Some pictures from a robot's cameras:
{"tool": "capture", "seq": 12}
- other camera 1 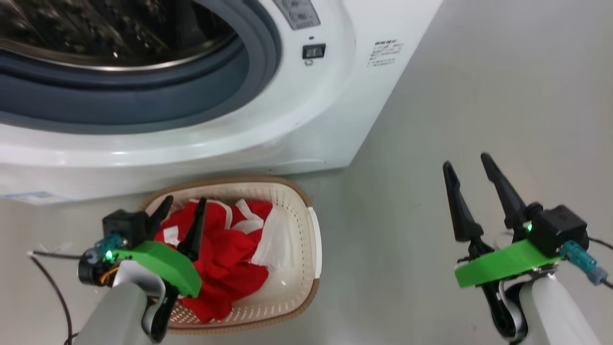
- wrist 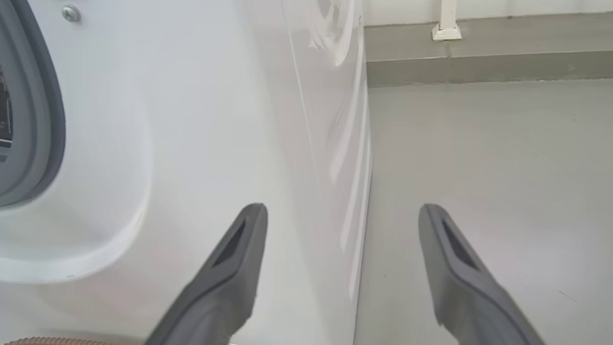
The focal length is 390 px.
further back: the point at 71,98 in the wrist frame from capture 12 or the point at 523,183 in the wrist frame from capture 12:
point at 523,183 in the wrist frame from capture 12
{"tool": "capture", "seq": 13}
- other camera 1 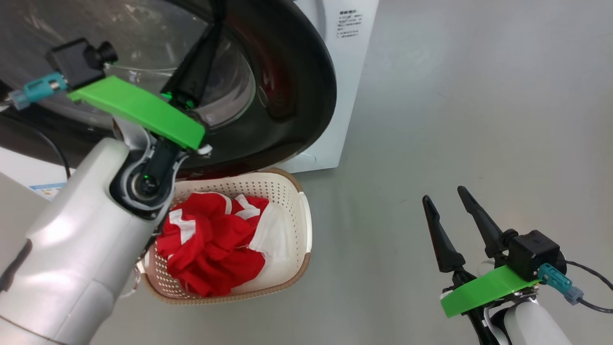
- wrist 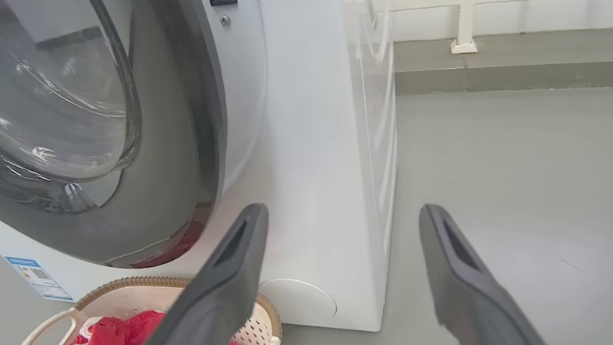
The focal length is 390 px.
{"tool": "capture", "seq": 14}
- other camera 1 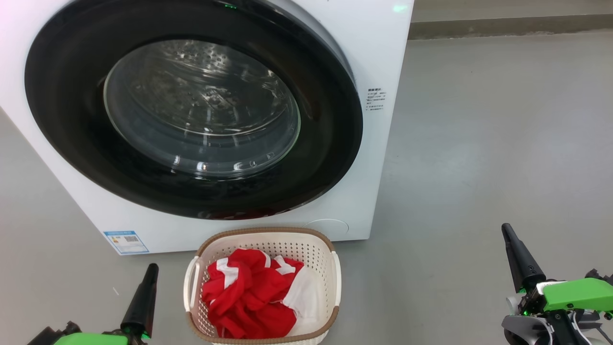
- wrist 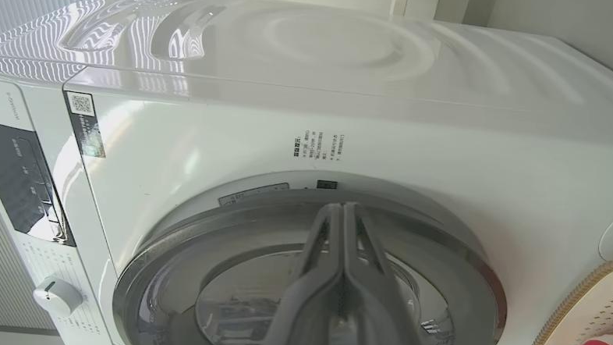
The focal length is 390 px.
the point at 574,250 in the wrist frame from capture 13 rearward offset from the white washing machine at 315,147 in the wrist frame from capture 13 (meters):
0.24
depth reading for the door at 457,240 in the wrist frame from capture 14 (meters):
0.39
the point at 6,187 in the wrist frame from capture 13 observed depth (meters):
0.47
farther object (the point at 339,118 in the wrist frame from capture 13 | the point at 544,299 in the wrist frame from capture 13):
point at 544,299 in the wrist frame from capture 13
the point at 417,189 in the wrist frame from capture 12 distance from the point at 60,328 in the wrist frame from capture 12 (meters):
0.56
